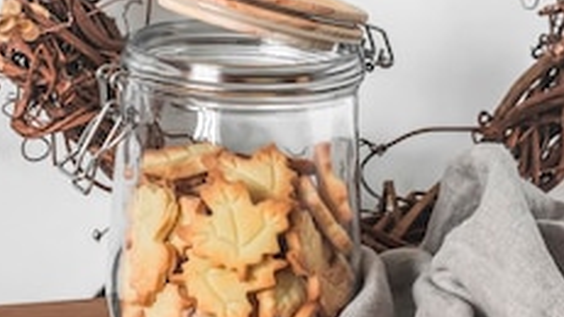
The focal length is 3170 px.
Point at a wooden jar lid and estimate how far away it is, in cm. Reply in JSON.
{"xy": [250, 1], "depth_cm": 143.9}
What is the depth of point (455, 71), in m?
1.72
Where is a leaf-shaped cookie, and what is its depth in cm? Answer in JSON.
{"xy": [240, 227], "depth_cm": 140.2}
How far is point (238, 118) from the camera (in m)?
1.44
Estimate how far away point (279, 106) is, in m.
1.44
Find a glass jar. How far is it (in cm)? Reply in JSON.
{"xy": [235, 181], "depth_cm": 141.6}
